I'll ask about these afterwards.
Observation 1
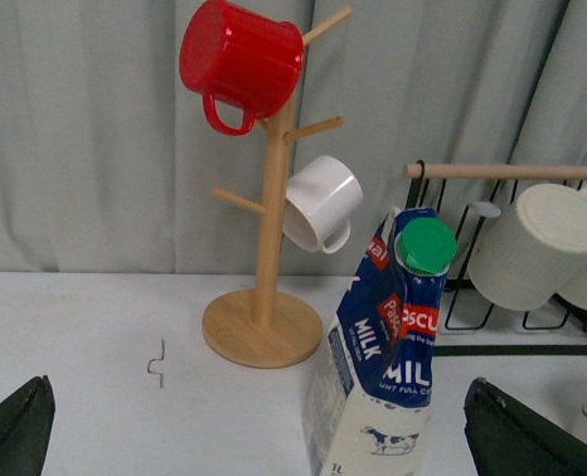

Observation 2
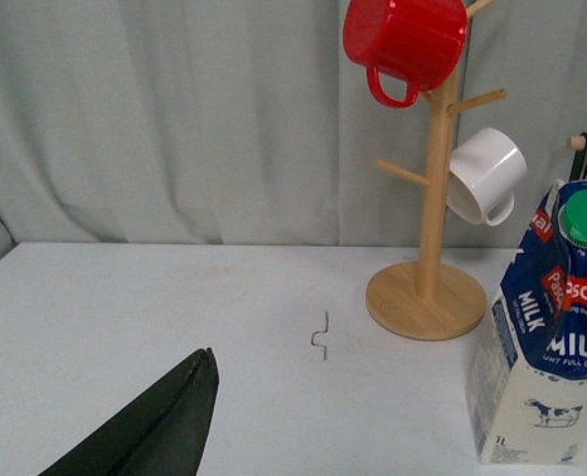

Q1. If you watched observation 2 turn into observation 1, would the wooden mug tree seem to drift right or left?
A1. left

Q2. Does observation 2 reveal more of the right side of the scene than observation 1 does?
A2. no

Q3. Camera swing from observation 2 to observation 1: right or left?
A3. right

